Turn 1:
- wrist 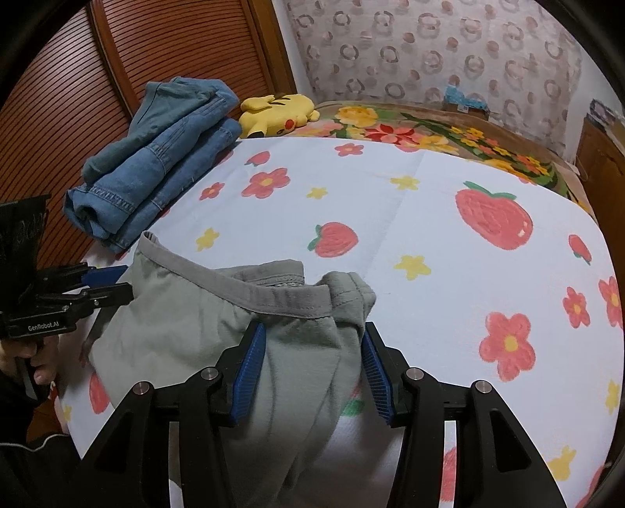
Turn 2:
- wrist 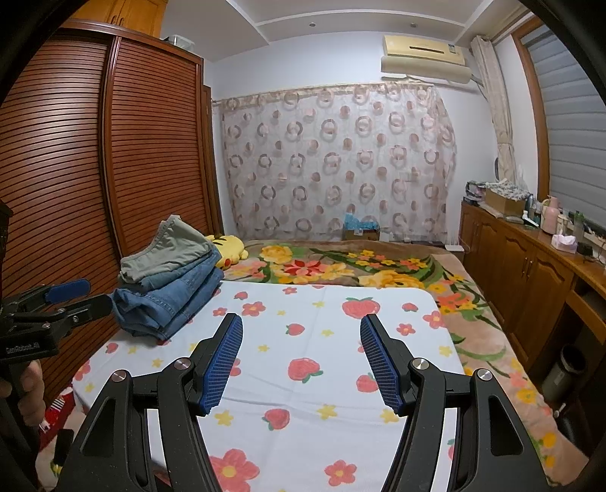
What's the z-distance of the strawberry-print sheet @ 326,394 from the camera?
0.300 m
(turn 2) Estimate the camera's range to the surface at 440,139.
1.676 m
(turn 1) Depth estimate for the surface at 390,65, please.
1.247 m
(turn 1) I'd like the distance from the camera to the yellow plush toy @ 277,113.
0.819 m
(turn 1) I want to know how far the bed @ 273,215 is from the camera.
0.229 m
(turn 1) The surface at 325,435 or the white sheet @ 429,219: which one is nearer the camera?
The surface at 325,435
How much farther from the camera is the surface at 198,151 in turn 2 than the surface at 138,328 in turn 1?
1.030 m
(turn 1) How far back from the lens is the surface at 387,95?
1.464 m
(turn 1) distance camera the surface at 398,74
1.273 m
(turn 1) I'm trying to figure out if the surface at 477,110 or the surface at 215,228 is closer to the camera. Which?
The surface at 215,228
